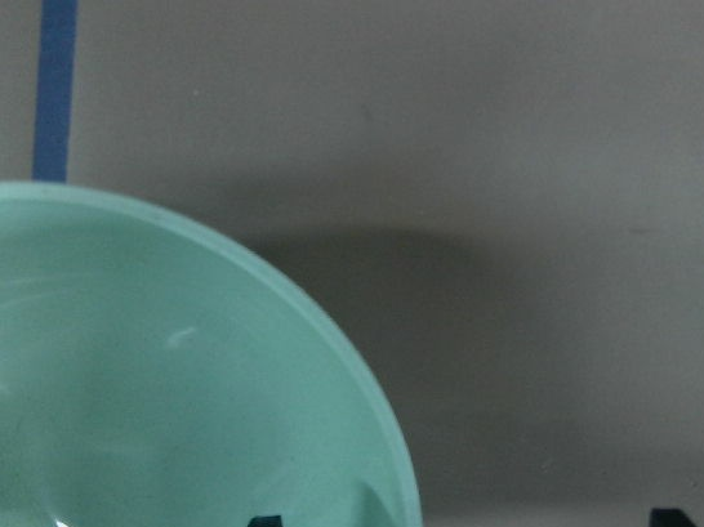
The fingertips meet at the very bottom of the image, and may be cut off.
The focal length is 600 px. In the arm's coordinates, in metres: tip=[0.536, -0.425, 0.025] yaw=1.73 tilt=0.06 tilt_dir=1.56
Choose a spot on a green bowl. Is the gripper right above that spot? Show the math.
Green bowl: at (185, 398)
Going straight down, the gripper lands at: (449, 477)
Gap right in the picture ~ -0.078 m
Gap up in the picture ~ 0.032 m
Picture right, in the arm's axes = (cos(yaw), sin(yaw)) = (cos(1.73), sin(1.73)) = (-0.159, 0.987)
Picture up, in the arm's axes = (-sin(yaw), cos(yaw)) = (-0.987, -0.159)
Move = gap right * picture right + gap up * picture up = -0.078 * (-0.159, 0.987) + 0.032 * (-0.987, -0.159) = (-0.019, -0.082) m
Goal = tip + move = (0.536, -0.425) + (-0.019, -0.082) = (0.517, -0.507) m
Length of the move = sqrt((-0.019)**2 + (-0.082)**2) = 0.084 m
Lined up (within 0.02 m)? 0.084 >= 0.02, so no
